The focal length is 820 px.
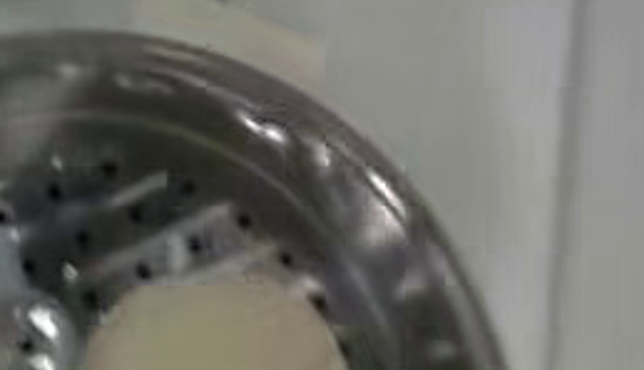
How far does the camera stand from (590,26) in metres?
0.624

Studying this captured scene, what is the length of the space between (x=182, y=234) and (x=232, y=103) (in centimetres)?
6.6

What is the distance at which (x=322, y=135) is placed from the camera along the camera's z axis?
29.8 cm

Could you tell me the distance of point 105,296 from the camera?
0.320 meters

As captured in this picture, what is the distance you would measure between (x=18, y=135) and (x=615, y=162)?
39.6 cm

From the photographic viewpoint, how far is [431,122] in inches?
22.27

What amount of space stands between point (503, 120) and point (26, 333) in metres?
0.380

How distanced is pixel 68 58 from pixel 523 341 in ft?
1.253

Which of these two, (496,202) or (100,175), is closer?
(100,175)

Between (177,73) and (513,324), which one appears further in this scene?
(513,324)

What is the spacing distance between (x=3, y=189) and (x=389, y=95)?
30.3 centimetres

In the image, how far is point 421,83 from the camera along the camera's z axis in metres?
0.570

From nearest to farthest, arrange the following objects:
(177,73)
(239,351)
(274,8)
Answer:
(239,351), (177,73), (274,8)

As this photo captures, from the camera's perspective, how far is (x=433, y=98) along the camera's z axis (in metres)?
0.571

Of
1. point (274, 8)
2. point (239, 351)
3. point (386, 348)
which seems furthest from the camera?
point (274, 8)

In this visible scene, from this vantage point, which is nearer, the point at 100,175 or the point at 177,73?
the point at 177,73

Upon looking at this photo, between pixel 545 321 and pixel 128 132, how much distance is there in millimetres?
343

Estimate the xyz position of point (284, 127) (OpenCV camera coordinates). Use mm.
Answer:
(-15, -21, 304)

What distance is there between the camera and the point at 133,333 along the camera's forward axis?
218 mm

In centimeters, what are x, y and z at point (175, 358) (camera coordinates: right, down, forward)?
(-4.0, 4.7, 21.5)

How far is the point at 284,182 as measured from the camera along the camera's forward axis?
33.0 cm

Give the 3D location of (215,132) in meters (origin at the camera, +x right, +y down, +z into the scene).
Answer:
(-0.043, -0.021, 0.324)

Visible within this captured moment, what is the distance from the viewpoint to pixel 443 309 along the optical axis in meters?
0.300
